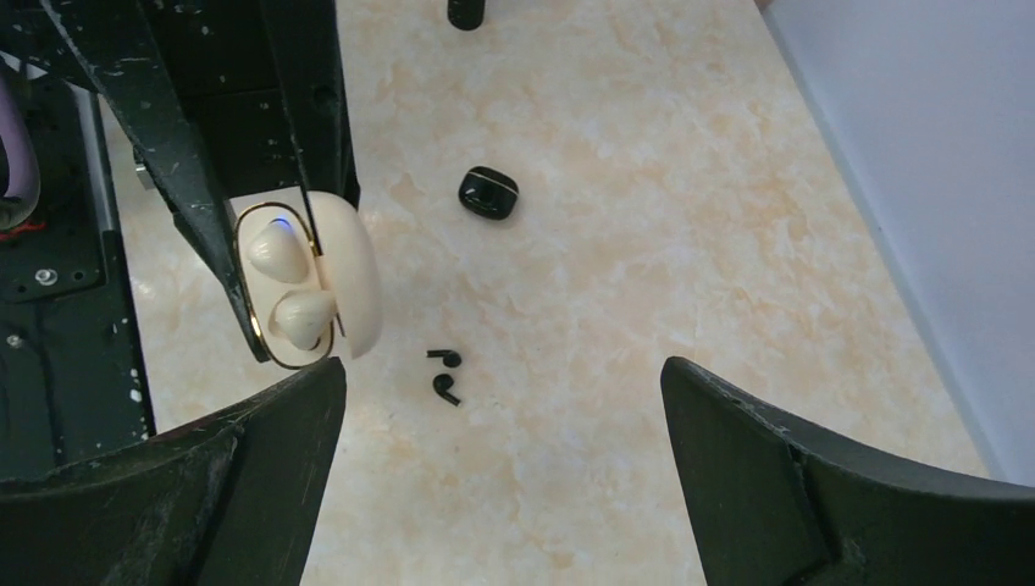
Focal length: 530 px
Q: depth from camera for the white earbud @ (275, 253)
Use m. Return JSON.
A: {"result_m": 0.155}
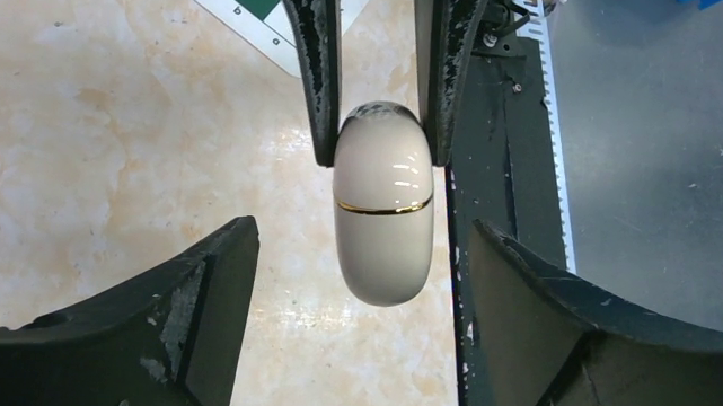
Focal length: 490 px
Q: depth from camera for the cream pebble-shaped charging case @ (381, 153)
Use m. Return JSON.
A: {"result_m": 0.105}
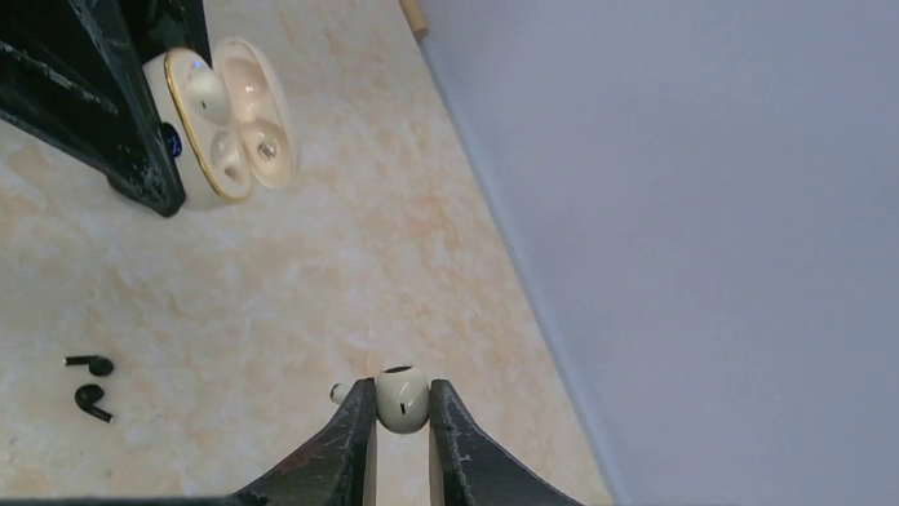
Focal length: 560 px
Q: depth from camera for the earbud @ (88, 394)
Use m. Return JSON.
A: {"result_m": 0.388}
